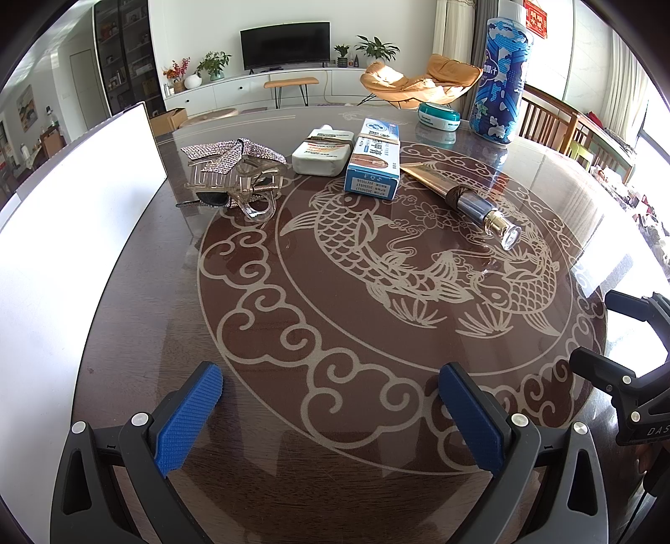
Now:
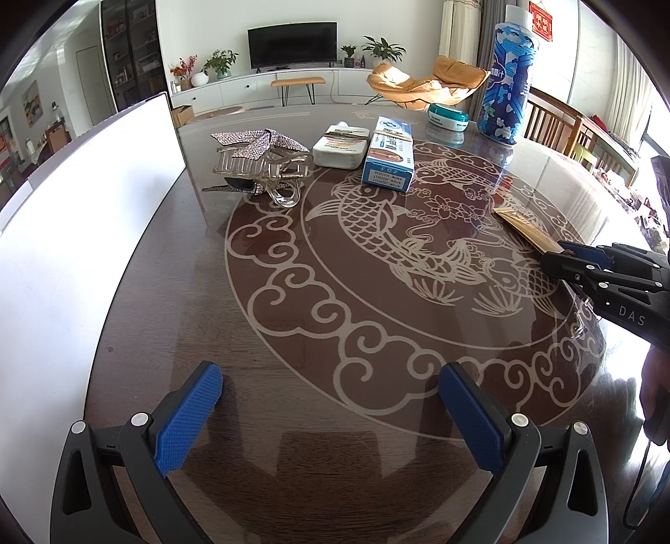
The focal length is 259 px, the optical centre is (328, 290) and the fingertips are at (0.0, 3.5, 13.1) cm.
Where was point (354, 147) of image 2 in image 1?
[336, 152]
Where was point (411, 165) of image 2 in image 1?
[396, 171]
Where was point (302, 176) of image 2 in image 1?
[277, 187]
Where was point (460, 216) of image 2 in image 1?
[448, 224]
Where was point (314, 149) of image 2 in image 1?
[293, 156]
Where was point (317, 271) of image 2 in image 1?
[288, 292]
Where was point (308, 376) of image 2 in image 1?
[275, 407]
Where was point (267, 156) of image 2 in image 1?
[239, 168]
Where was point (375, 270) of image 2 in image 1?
[351, 289]
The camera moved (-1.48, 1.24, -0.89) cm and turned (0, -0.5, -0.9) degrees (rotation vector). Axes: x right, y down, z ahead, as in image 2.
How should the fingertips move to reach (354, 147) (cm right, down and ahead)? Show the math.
In image 1: (336, 152)
Lens distortion: too large to triangulate
Depth by eye ~ 22.8 cm
Right of the camera ~ 2.6 cm
Down from the camera ~ -14.3 cm
Offset = (right, down, depth) - fingertips = (2.6, -14.3, 22.8) - (0.0, 3.5, 13.1) = (2.6, -17.8, 9.7) cm
Would closing now pinch that exact spot? no
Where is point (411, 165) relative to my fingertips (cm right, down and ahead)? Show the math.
In image 1: (396, 171)
Lens distortion: too large to triangulate
Depth by eye ~ 19.4 cm
Right of the camera ~ 7.0 cm
Down from the camera ~ -10.6 cm
Offset = (right, down, depth) - fingertips = (7.0, -10.6, 19.4) - (0.0, 3.5, 13.1) = (7.0, -14.1, 6.3) cm
Would closing now pinch that exact spot? no
